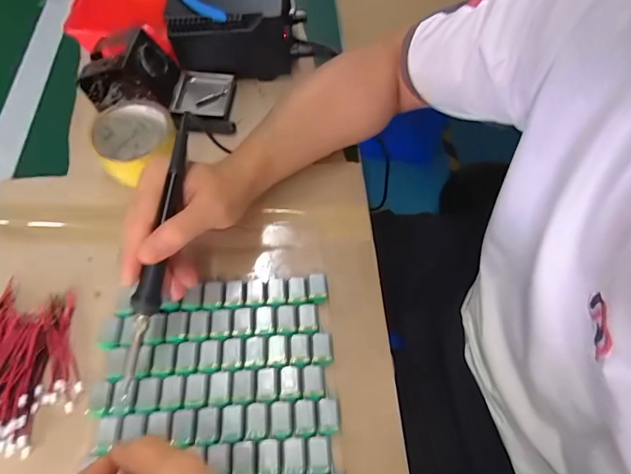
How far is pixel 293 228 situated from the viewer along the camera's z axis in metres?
0.391

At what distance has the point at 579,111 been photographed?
25.9 cm

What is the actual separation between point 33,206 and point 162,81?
0.198m

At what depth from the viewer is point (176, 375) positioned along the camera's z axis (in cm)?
31.0

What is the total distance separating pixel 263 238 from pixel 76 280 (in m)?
0.186

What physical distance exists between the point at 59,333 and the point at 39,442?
0.286ft

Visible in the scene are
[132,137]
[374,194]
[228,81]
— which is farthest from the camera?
[374,194]

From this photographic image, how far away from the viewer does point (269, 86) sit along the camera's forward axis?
0.491 meters

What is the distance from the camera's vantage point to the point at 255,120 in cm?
47.8

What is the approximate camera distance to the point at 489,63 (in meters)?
0.309

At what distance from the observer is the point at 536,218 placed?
310mm

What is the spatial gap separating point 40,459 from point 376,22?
1.079 m

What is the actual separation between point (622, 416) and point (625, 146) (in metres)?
0.183

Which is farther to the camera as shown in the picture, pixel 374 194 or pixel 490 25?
pixel 374 194

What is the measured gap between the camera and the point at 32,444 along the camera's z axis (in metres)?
0.297

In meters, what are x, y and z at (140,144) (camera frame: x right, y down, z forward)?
(-0.209, -0.110, 0.440)

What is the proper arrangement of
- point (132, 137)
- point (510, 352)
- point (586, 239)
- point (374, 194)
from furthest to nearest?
point (374, 194) > point (132, 137) > point (510, 352) > point (586, 239)

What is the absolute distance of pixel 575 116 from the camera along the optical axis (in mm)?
263

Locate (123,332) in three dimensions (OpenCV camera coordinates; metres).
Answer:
(-0.171, 0.085, 0.327)

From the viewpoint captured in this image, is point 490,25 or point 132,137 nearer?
point 490,25

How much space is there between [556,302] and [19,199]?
21.14 inches

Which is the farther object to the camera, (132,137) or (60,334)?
(132,137)

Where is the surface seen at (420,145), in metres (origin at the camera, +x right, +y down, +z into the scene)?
(0.421, -0.366, 1.446)
